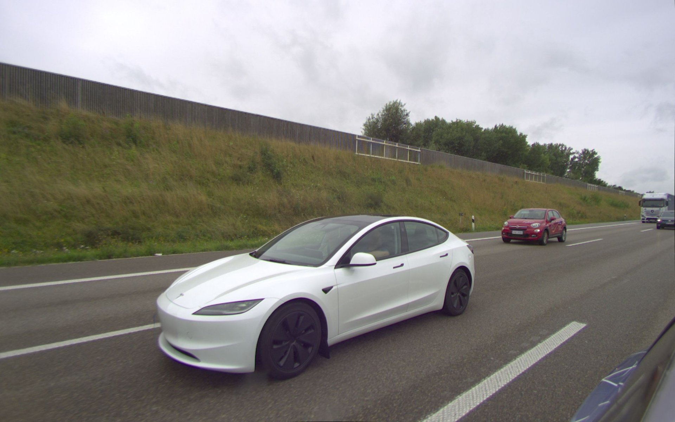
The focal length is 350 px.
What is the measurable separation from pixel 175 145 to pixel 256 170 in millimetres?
4859

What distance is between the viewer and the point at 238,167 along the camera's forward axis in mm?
22059

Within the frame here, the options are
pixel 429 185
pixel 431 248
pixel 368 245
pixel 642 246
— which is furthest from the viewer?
pixel 429 185

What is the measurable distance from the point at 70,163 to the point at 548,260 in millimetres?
19425

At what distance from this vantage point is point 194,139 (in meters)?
21.6

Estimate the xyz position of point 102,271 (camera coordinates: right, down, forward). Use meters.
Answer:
(-5.17, 1.40, 7.84)

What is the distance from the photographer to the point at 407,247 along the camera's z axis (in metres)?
4.63

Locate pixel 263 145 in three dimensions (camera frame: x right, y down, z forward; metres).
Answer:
(-5.07, -4.29, 25.29)

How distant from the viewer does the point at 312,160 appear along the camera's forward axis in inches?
1071

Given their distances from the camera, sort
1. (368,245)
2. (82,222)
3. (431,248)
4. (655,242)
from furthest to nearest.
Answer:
1. (655,242)
2. (82,222)
3. (368,245)
4. (431,248)

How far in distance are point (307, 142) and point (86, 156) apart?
55.6ft

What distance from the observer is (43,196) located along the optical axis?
518 inches

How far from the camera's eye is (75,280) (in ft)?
22.9

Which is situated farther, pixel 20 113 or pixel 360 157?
pixel 360 157

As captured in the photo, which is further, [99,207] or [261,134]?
[261,134]

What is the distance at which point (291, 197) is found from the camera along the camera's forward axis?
21.1m

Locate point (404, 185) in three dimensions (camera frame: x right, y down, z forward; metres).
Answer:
(6.46, -1.85, 31.66)

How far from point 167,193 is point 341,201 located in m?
11.0

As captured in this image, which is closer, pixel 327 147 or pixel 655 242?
pixel 655 242

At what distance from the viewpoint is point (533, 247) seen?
13699mm

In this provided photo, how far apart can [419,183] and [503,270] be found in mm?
25028

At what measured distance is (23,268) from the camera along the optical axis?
843 centimetres

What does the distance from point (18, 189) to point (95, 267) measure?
8.14 meters
